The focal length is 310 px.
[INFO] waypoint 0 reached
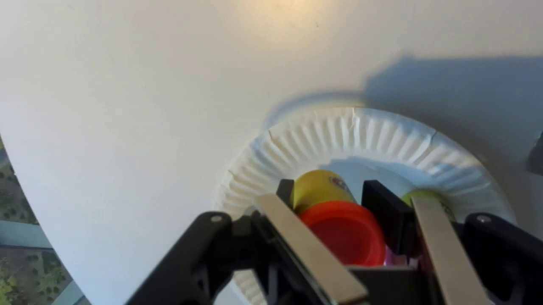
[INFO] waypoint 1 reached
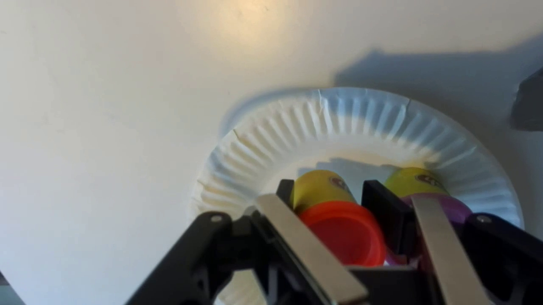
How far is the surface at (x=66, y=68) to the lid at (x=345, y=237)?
8.9 in

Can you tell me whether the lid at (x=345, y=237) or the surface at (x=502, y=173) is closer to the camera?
the lid at (x=345, y=237)

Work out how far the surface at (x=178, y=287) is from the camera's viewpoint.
3.2 in

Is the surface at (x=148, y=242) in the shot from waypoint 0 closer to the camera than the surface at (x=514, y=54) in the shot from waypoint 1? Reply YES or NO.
NO

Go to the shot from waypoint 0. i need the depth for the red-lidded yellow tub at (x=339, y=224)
5.1 in

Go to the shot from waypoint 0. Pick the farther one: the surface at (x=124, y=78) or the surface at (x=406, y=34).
the surface at (x=124, y=78)

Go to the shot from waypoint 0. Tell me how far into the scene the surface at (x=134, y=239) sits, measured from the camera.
12.7 in

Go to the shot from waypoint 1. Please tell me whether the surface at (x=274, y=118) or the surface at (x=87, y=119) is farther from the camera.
the surface at (x=87, y=119)

